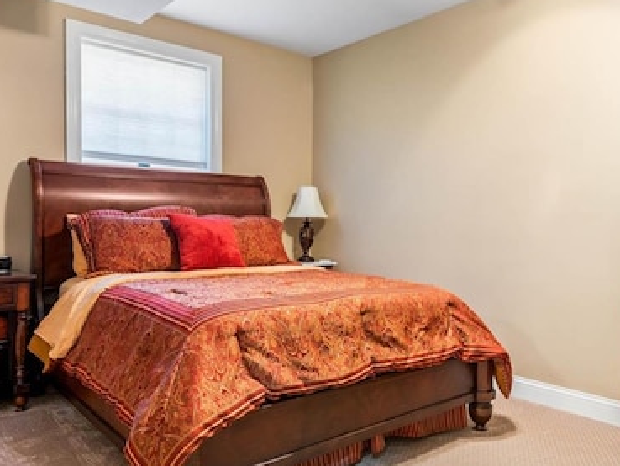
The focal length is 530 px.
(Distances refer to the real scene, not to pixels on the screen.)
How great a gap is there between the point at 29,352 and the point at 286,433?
2.02 metres

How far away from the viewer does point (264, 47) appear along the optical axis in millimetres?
4622

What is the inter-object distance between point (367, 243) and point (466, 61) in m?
1.60

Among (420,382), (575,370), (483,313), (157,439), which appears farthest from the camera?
(483,313)

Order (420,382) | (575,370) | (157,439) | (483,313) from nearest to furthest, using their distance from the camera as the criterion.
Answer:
(157,439) → (420,382) → (575,370) → (483,313)

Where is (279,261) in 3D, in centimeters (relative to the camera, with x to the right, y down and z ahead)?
(-20, 20, 381)

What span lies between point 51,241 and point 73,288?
64 cm

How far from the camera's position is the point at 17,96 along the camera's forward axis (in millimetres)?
3595

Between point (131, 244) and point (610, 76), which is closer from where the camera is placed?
point (610, 76)

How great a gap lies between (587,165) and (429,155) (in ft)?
3.83

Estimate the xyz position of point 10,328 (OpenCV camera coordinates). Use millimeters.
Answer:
(-1637, 532, 3161)

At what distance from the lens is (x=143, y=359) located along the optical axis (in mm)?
2109

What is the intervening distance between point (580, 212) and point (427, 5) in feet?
5.79

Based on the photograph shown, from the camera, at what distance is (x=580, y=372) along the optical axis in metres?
2.91

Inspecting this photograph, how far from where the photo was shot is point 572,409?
9.58 ft

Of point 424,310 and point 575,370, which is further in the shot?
point 575,370

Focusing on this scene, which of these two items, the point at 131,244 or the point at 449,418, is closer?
the point at 449,418

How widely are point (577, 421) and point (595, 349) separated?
411mm

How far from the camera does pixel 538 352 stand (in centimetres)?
313

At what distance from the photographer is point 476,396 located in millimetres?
2644

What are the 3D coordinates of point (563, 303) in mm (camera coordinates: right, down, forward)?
(1499, 416, 2992)

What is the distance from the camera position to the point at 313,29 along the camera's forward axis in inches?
164

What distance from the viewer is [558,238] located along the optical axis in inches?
119
